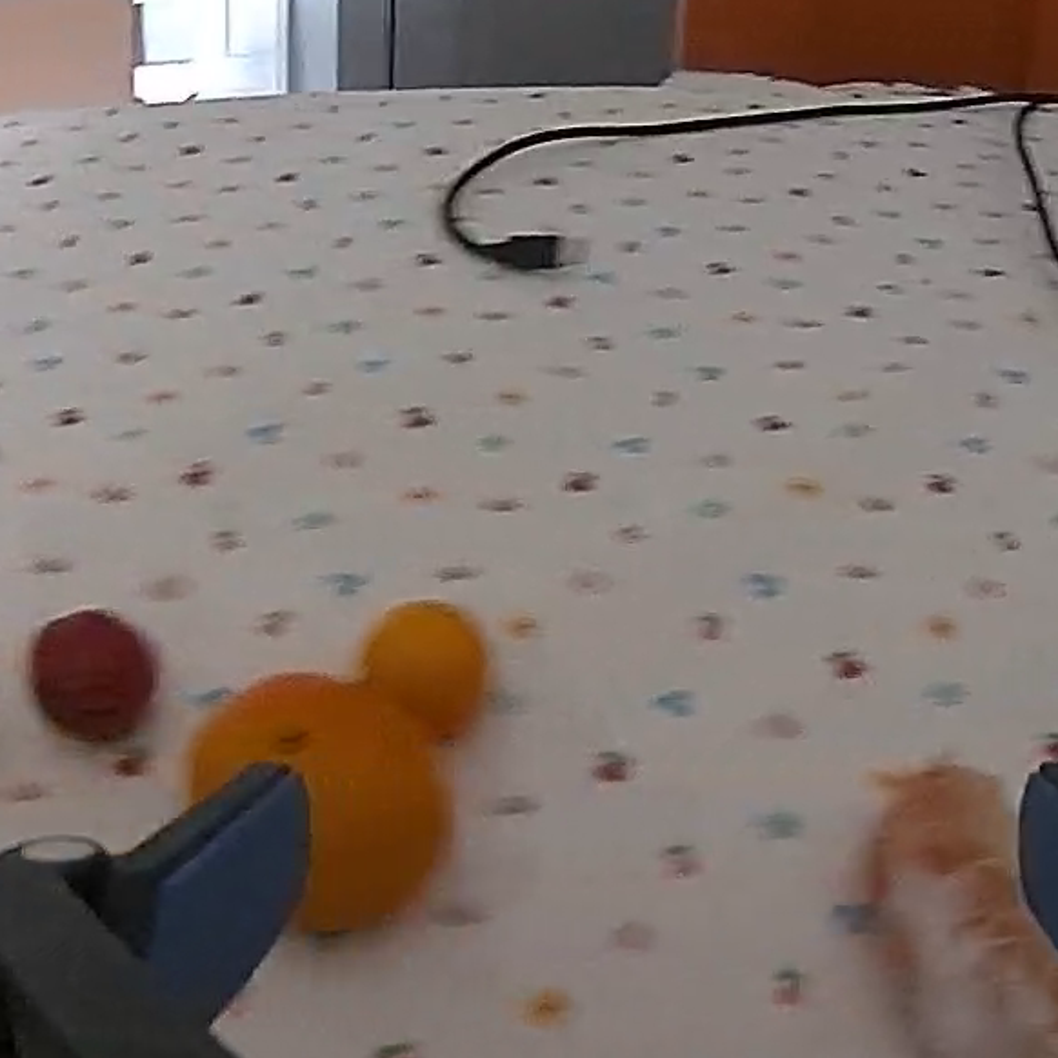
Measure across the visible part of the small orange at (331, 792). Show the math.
Actual size ~ 4.0 cm
Endpoints: (246, 692), (415, 891)
Size in pixels = sqrt((415 - 246)**2 + (891 - 692)**2) = 261 px
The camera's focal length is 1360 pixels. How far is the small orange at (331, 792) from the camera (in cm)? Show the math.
Depth = focal length * actual size / size in pixels = 1360 * 4.0 / 261 = 20.8 cm
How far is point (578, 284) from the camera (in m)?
0.393
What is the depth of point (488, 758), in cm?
24.1
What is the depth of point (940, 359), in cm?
37.6
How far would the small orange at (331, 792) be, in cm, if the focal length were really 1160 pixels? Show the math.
Depth = focal length * actual size / size in pixels = 1160 * 4.0 / 261 = 17.8 cm
